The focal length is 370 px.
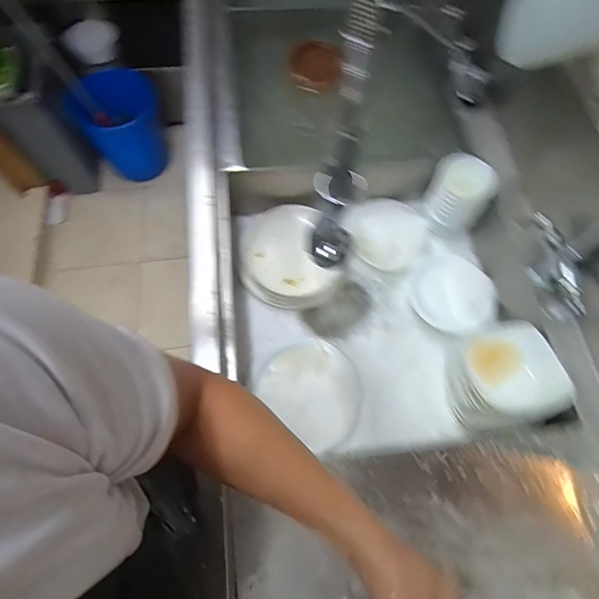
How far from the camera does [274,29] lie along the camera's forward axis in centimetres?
93.6

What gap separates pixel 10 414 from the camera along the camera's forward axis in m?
0.141

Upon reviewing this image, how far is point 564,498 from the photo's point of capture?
569mm

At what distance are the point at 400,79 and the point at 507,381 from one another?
2.663 feet

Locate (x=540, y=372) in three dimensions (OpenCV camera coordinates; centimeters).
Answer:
(40.1, 12.1, 62.4)

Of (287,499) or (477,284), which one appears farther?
(477,284)

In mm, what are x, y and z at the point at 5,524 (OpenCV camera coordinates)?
(-113, 86, 143)

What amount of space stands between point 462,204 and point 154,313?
1312 mm

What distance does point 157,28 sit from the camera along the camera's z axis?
145.8 cm

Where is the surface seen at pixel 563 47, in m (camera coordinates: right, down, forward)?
(0.416, -0.396, 0.590)

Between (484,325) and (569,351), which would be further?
(484,325)

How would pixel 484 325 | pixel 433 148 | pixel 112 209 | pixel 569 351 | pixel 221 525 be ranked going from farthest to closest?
pixel 112 209 > pixel 433 148 > pixel 484 325 > pixel 569 351 > pixel 221 525

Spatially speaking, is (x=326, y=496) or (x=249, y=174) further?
(x=249, y=174)

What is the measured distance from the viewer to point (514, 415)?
634 mm

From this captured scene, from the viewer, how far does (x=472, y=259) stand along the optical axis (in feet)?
2.746

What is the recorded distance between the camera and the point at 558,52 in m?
0.597

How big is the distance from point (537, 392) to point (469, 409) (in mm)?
120

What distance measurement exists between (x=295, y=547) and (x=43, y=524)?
0.486 meters

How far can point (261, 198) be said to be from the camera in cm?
84.5

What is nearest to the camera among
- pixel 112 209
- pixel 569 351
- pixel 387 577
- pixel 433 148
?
pixel 387 577

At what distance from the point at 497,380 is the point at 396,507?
0.922 feet

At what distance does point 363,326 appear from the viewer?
815 millimetres

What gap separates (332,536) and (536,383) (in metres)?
0.456
